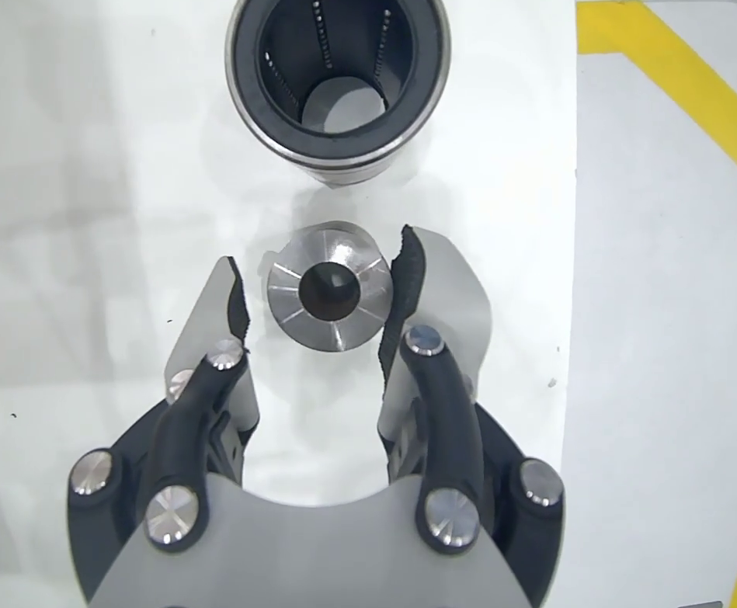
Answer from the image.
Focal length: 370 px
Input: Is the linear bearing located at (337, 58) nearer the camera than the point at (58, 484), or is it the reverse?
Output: the linear bearing located at (337, 58)
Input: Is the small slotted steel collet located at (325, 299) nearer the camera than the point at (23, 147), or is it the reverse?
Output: the small slotted steel collet located at (325, 299)
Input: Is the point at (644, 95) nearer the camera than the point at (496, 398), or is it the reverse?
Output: the point at (496, 398)
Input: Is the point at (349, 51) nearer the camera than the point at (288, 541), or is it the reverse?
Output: the point at (288, 541)
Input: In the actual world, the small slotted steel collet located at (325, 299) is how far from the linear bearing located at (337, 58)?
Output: 8.4 cm
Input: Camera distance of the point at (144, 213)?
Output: 14.9 cm
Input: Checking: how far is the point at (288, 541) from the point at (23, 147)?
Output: 19.7 cm
